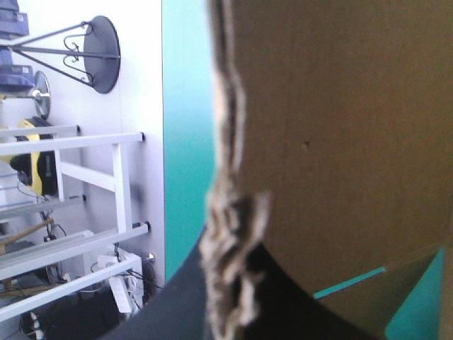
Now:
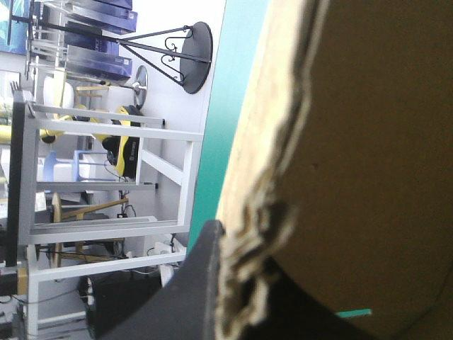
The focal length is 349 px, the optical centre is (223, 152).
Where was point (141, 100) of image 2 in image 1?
[45, 109]
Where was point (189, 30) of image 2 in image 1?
[88, 26]
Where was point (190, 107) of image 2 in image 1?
[105, 107]
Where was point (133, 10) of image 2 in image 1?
[21, 12]
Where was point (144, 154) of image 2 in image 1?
[64, 166]
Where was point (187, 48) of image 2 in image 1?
[90, 45]
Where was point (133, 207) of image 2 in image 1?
[61, 227]
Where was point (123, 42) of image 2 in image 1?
[16, 49]
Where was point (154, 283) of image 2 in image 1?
[106, 299]
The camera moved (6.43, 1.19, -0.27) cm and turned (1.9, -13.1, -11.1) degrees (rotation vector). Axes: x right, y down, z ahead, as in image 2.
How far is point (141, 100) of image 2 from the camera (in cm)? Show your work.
Match in image 1: (45, 109)
Lens distortion: small
Corrected for the turn = (45, 109) rotated by (-1.9, 13.1, 11.1) degrees = (146, 100)
Parallax in x = 146 - 141 = 5 px, too small to triangulate
Estimated depth ≈ 337.7 cm
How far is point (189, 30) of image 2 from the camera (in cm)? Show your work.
Match in image 1: (88, 26)
Lens distortion: small
Corrected for the turn = (88, 26) rotated by (-1.9, 13.1, 11.1) degrees = (198, 30)
Parallax in x = 198 - 189 = 9 px, too small to triangulate
Estimated depth ≈ 235.6 cm
